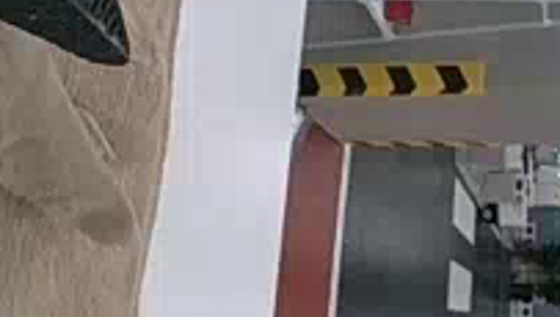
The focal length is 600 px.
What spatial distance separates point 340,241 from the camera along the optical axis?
3.214m

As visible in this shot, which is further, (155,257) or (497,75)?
(497,75)

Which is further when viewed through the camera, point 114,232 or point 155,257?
point 155,257

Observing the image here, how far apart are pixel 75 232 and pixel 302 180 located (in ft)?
8.008

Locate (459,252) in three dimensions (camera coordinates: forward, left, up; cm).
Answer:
(693.3, -215.7, -112.5)

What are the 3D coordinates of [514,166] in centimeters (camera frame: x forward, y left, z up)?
(807.2, -329.4, -10.8)

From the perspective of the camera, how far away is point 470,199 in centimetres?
763.3

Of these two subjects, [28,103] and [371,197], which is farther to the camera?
[371,197]

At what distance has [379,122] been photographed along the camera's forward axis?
2612mm

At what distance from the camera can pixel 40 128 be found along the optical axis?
0.266 m

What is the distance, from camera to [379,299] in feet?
12.747

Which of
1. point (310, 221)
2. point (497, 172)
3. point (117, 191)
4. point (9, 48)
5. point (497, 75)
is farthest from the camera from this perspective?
point (497, 172)

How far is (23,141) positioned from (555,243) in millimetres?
15012

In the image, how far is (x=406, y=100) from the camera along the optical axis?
2.300 metres

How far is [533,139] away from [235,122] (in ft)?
7.772

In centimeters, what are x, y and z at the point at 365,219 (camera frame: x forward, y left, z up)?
(360.8, -52.7, -37.1)

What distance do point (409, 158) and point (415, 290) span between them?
3.713 ft

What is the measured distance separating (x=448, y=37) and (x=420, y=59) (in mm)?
124

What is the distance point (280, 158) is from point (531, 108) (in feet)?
6.298

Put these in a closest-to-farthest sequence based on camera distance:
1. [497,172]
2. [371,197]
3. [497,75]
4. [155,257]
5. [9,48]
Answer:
1. [9,48]
2. [155,257]
3. [497,75]
4. [371,197]
5. [497,172]

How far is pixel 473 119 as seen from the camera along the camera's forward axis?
2.418 meters

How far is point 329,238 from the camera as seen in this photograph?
10.112 ft

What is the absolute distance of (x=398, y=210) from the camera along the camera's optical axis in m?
4.285
